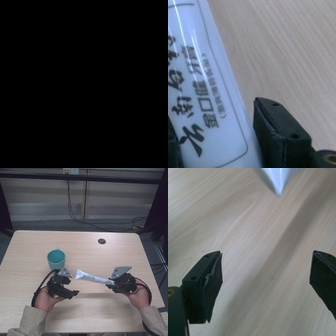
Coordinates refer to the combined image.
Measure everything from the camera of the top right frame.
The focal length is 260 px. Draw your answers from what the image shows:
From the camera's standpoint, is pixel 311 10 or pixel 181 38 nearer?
pixel 181 38

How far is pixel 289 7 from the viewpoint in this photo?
0.795 ft

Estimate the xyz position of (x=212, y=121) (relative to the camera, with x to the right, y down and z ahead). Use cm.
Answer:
(-1.2, 1.1, 7.5)

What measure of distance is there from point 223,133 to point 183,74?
0.021m

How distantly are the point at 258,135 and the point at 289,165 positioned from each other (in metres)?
0.017

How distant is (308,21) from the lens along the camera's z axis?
0.801 ft

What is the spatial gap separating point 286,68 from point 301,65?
0.015 m

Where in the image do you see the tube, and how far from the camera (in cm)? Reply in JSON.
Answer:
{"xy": [185, 51], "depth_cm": 7.3}

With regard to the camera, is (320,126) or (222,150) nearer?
(222,150)

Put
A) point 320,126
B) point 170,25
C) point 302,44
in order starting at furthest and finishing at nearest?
point 302,44 → point 320,126 → point 170,25

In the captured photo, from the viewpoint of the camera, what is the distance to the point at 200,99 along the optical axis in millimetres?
74

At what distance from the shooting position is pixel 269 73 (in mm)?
207

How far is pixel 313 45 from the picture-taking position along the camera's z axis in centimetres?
23.5

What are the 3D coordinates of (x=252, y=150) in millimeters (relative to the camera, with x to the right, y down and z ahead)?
(0, 21, 82)

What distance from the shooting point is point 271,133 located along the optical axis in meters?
0.081

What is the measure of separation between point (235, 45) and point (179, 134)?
138mm

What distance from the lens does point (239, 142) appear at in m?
0.079

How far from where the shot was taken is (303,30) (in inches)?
9.38
